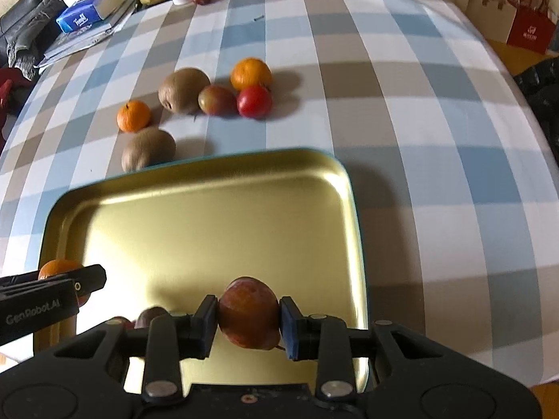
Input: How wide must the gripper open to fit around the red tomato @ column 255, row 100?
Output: ~4 cm
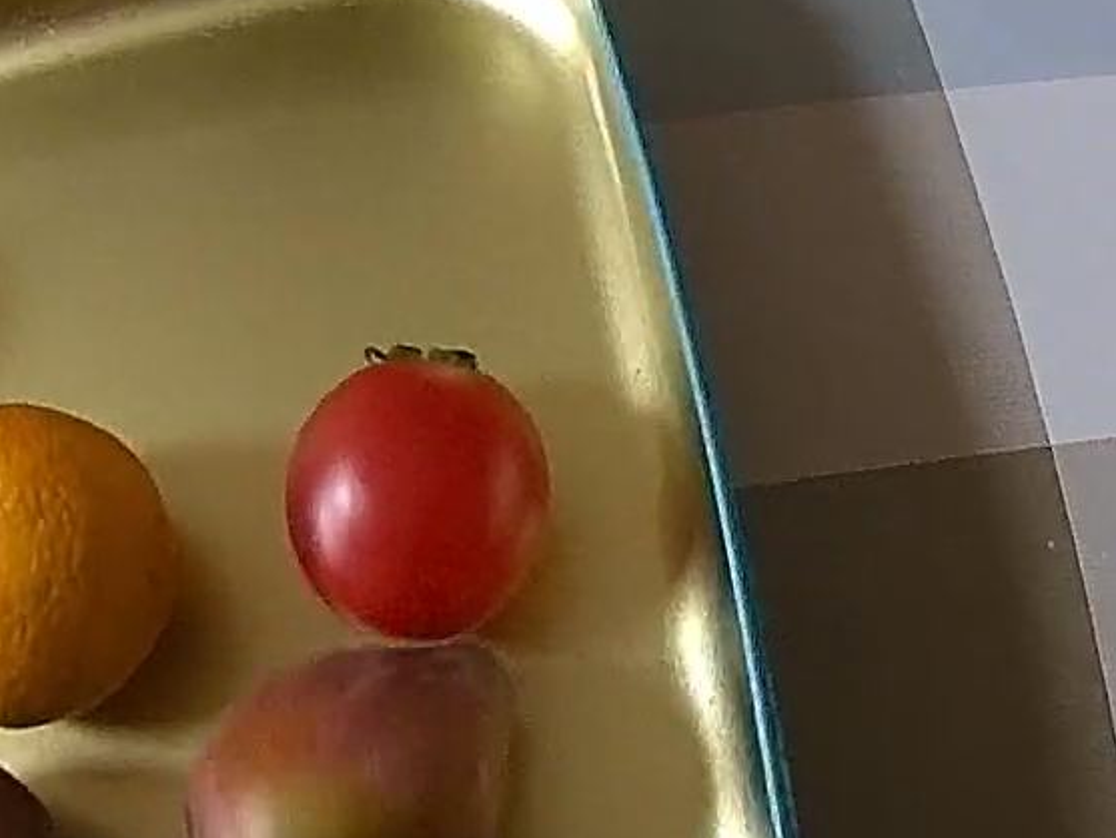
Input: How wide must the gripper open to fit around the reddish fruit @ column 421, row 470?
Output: ~3 cm
